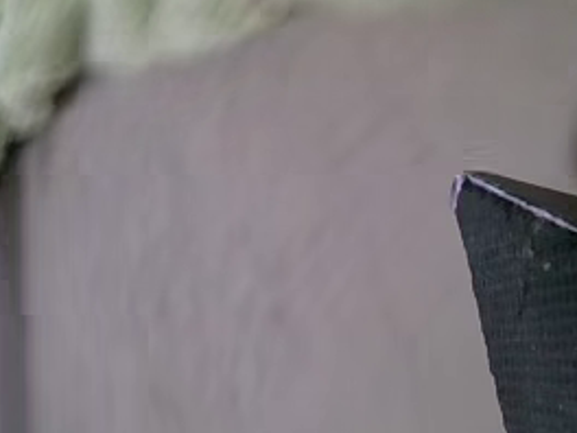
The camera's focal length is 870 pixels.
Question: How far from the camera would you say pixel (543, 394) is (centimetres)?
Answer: 8.9 cm.

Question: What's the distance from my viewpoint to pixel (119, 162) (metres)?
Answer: 0.225 m.

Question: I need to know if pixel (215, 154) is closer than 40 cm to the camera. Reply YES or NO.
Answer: YES.

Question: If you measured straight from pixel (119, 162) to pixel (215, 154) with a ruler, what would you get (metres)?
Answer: 0.053 m.

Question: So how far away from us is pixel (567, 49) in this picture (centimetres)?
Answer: 10.3 cm.

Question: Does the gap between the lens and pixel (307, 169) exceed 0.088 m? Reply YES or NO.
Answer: YES.

